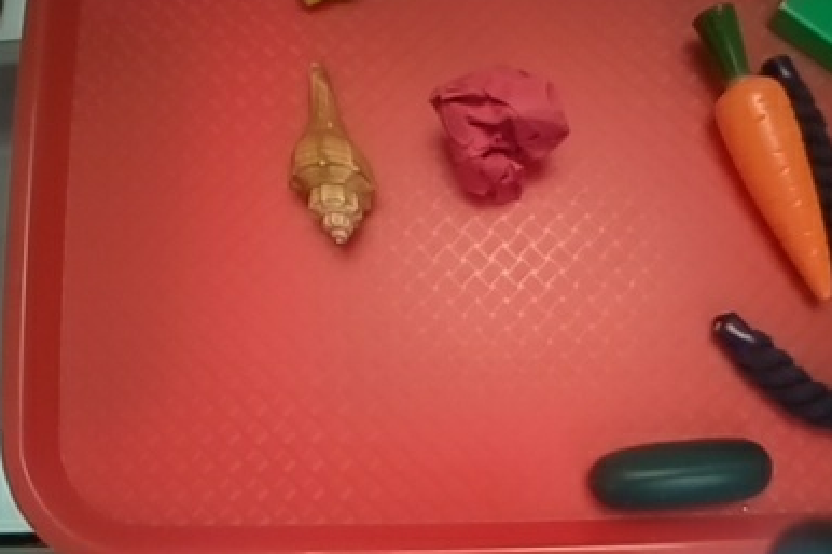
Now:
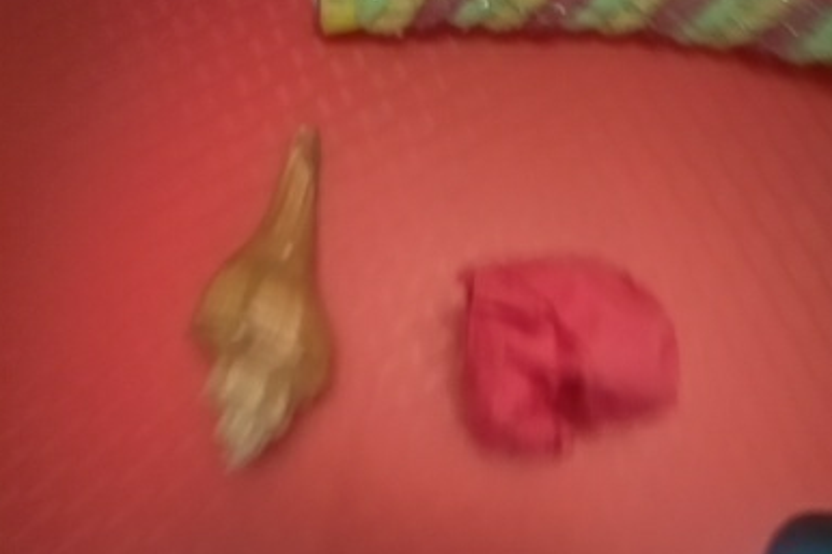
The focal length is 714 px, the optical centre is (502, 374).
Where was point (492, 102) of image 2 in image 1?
[418, 14]
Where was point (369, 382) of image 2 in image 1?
[399, 189]
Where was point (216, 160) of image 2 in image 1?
[269, 97]
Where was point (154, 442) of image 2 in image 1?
[286, 262]
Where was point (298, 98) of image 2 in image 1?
[304, 47]
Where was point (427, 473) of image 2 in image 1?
[449, 228]
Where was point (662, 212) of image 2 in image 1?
[538, 44]
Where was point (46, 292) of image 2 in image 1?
[194, 201]
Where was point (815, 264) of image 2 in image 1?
[639, 44]
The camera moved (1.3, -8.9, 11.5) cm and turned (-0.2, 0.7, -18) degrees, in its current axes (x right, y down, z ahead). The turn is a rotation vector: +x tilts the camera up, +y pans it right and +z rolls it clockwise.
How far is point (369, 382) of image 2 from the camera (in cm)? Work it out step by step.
In image 1: (399, 189)
Lens distortion: small
With the camera's turn undone = (399, 189) rotated by (0.2, -0.7, 18) degrees = (453, 162)
Disparity in y = 162 - 382 = -220 px
Pixels from centre = 162 - 374 = -212 px
Depth = (focal length × move down - pixels from centre × move ahead) / disparity = (714 × (-8.9) - (-212) × 11.5) / (-220) = (-6354.6 - (-2438)) / (-220) = -3916.6 / (-220) = 17.8 cm
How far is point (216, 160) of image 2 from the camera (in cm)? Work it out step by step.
In image 1: (269, 97)
Lens distortion: small
With the camera's turn undone = (269, 97) rotated by (0.2, -0.7, 18) degrees = (357, 33)
Disparity in x = 357 - 216 = 141 px
Pixels from centre = 357 - 502 = -145 px
Depth = (focal length × move right - pixels from centre × move ahead) / disparity = (714 × 1.3 - (-145) × 11.5) / 141 = (928.2 - (-1667.5)) / 141 = 2595.7 / 141 = 18.4 cm
